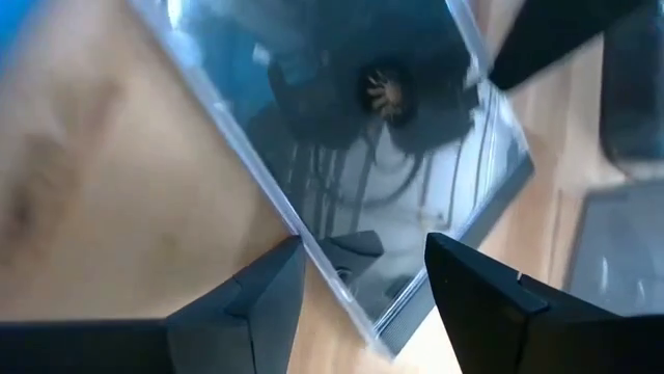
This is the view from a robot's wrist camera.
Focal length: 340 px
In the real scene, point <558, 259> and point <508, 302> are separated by 177 mm, point to point.
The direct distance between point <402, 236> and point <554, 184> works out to 134 mm.
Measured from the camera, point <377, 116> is 126 mm away.
